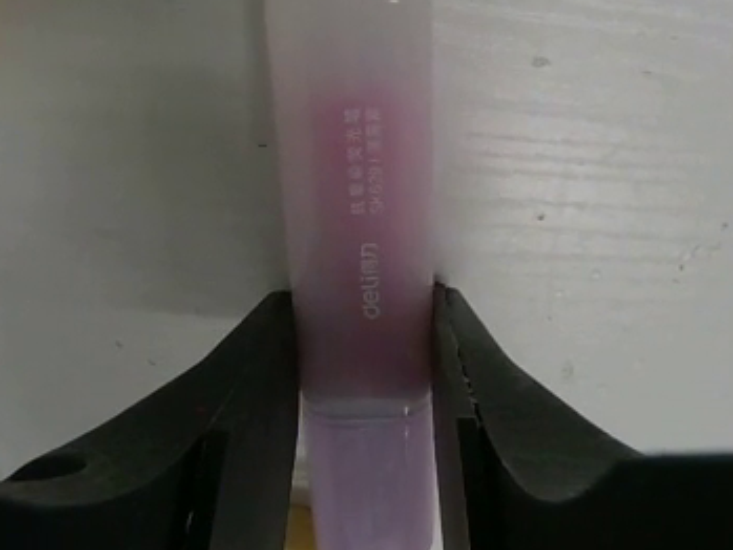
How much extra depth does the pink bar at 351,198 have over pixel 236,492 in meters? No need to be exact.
I'd say 0.05 m.
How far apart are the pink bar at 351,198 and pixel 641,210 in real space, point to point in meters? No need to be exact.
~0.05 m
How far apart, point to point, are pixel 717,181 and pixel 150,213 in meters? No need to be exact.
Around 0.10 m.
